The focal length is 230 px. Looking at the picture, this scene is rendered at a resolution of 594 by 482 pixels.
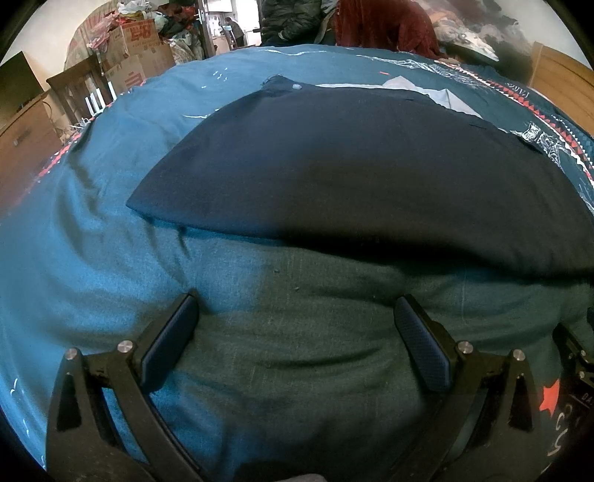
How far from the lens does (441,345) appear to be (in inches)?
2.59

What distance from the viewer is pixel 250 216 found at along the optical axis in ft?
0.367

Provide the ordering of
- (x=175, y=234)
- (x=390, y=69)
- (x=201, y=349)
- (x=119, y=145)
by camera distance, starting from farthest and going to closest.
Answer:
(x=390, y=69)
(x=119, y=145)
(x=175, y=234)
(x=201, y=349)

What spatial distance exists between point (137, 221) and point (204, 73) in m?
0.412

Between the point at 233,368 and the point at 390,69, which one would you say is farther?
the point at 390,69

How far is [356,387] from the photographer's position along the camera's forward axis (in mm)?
81

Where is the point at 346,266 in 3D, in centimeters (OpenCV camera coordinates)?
(2.5, 1.4, 10.6)

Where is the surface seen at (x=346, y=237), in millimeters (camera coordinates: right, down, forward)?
(24, 0, 103)

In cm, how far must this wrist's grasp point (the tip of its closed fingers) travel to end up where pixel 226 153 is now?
9.8

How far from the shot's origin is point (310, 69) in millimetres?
317

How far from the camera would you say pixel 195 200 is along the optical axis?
0.393 ft

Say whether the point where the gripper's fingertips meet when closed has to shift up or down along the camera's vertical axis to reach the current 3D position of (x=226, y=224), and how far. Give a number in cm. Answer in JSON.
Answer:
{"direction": "up", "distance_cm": 4.1}

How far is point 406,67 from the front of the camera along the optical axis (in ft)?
1.344

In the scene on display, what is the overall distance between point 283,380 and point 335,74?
39.3 centimetres

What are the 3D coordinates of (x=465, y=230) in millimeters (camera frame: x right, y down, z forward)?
(93, -4, 99)

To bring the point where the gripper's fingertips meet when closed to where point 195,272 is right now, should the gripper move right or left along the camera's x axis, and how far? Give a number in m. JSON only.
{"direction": "left", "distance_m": 0.051}

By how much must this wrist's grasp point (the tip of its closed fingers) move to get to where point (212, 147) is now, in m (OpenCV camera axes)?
(-0.054, -0.095, 0.008)

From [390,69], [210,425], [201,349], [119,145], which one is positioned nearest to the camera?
[210,425]

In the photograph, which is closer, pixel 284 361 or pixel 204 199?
pixel 284 361

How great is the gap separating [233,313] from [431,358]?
90mm

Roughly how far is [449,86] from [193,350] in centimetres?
56.4

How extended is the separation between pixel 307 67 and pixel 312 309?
1.362ft

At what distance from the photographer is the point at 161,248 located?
0.385ft

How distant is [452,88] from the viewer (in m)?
0.310

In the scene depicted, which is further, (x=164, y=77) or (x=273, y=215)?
(x=164, y=77)

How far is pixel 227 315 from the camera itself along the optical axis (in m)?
0.103

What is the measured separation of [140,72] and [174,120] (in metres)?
1.315
